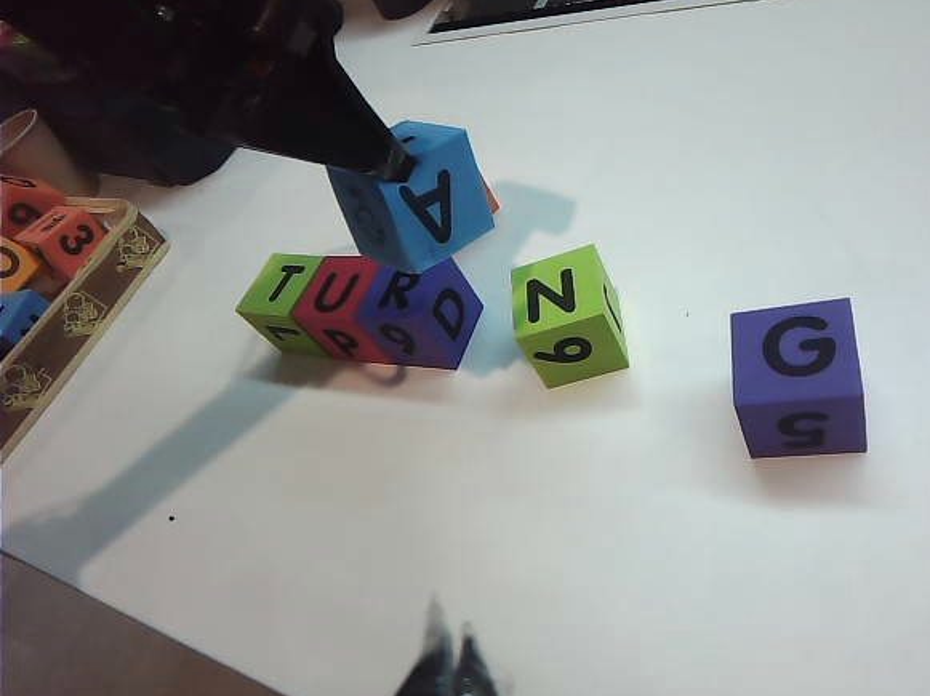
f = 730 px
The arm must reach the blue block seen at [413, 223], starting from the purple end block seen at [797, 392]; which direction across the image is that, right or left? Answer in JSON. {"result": "left"}
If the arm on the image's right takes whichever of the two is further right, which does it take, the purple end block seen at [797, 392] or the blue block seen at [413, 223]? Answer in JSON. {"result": "the purple end block"}
